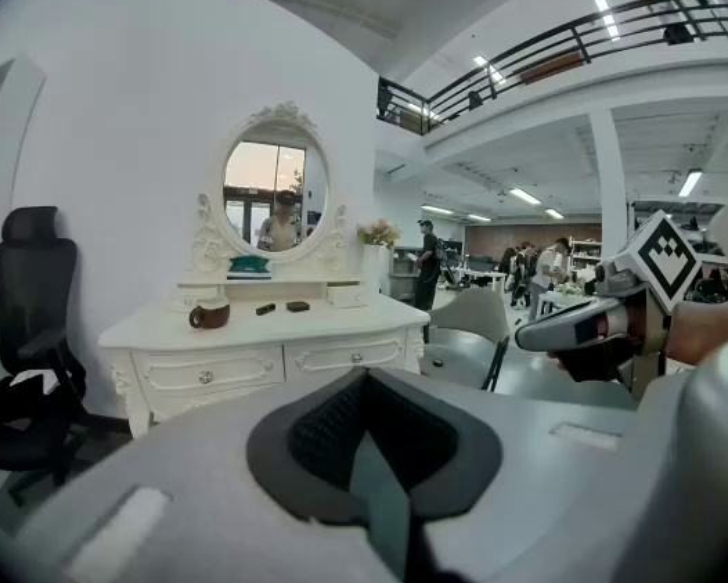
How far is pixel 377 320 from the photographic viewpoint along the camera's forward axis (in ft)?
2.190

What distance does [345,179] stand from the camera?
895mm

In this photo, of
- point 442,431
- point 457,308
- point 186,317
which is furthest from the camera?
point 457,308

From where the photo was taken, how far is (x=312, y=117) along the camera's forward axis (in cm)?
74.8

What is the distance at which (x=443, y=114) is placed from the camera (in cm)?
261.5

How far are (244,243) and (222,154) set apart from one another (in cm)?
38.0

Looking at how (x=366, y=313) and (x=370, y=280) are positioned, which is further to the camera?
(x=370, y=280)

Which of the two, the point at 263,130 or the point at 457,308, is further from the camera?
the point at 457,308

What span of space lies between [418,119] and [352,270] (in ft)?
11.125

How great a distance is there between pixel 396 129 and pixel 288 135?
261.1 cm

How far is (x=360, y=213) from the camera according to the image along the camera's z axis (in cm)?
97.5

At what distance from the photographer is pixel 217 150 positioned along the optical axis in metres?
0.620

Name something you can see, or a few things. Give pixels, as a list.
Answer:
- oval mirror [276,187]

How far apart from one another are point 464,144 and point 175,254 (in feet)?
10.518

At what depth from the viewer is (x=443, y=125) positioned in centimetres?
237.9

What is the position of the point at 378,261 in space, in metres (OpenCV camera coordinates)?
(0.068, -0.143, 0.968)

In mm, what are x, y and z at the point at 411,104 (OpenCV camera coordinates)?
(798, -3032, 2590)

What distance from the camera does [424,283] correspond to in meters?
3.454
